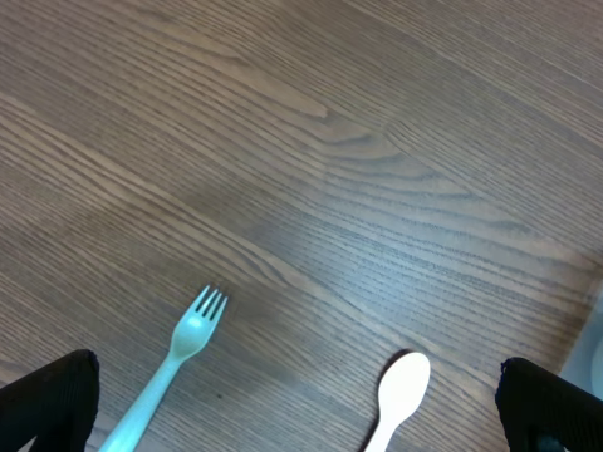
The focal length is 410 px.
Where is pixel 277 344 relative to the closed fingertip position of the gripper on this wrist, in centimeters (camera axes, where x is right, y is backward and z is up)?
(-1.7, -21.1, -5.5)

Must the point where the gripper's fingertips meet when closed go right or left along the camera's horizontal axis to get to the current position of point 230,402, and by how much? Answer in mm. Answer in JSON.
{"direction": "left", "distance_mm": 51}

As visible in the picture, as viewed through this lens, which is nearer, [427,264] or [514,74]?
[427,264]

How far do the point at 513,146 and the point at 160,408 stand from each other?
34.3cm

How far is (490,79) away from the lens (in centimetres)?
33.7

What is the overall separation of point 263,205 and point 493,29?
244 millimetres

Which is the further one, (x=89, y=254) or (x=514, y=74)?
(x=514, y=74)

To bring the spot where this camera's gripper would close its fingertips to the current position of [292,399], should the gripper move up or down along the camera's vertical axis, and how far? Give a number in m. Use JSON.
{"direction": "down", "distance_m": 0.096}

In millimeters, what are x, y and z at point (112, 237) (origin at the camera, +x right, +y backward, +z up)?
(-143, -307, -9)

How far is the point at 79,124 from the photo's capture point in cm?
31.4

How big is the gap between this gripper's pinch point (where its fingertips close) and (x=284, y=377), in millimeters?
224

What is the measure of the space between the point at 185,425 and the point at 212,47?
0.292 meters

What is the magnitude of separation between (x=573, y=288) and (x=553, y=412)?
30.2 cm

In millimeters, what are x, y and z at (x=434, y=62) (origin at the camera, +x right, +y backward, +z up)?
(110, -336, 135)

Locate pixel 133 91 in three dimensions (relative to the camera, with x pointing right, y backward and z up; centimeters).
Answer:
(-13.2, -31.9, 10.6)

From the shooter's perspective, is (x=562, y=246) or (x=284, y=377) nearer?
(x=284, y=377)

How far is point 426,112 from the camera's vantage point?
1.087 feet

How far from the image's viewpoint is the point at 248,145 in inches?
12.60

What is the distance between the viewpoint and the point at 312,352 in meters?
0.307

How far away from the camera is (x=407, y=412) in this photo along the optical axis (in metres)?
0.302

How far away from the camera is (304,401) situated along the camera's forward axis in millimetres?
303

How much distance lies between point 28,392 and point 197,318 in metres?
0.230

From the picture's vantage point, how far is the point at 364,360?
309mm

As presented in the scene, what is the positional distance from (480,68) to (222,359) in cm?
31.2

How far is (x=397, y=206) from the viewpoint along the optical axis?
32.2 centimetres
